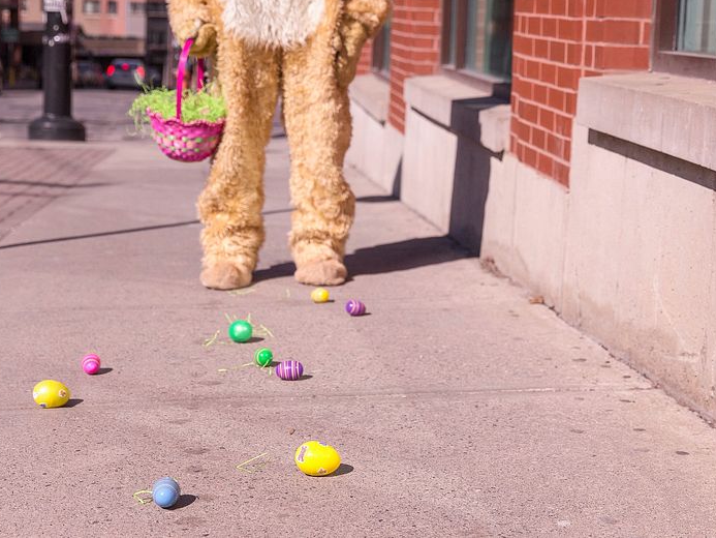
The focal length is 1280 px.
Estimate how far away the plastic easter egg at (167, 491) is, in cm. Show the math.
Edges: (165, 476), (165, 509)
Actual size: about 8.0 cm
Size in the image = 509 - 476 = 33 px
Depth = focal length * actual size / size in the image = 1280 * 8.0 / 33 = 310.3 cm
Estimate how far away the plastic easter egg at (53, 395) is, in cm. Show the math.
Edges: (32, 393), (70, 393)
Actual size: about 12.1 cm
Size in the image = 70 - 32 = 38 px
Depth = focal length * actual size / size in the image = 1280 * 12.1 / 38 = 407.6 cm
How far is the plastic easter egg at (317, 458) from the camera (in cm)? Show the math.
Edges: (294, 458), (341, 458)
Actual size: about 12.6 cm
Size in the image = 341 - 294 = 47 px
Depth = focal length * actual size / size in the image = 1280 * 12.6 / 47 = 343.1 cm
